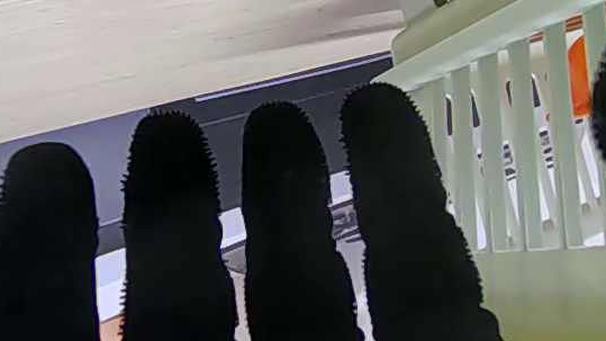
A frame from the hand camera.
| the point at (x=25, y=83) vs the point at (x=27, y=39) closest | the point at (x=27, y=39) |
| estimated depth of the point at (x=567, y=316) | 9 inches |
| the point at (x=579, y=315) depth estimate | 9 inches |
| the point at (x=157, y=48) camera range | 13 inches |
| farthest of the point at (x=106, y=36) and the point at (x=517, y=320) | the point at (x=106, y=36) |
